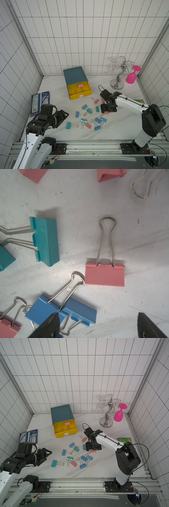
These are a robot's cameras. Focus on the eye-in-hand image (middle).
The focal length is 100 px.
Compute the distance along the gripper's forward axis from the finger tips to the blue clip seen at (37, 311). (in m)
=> 0.039 m
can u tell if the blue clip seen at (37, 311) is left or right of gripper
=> left
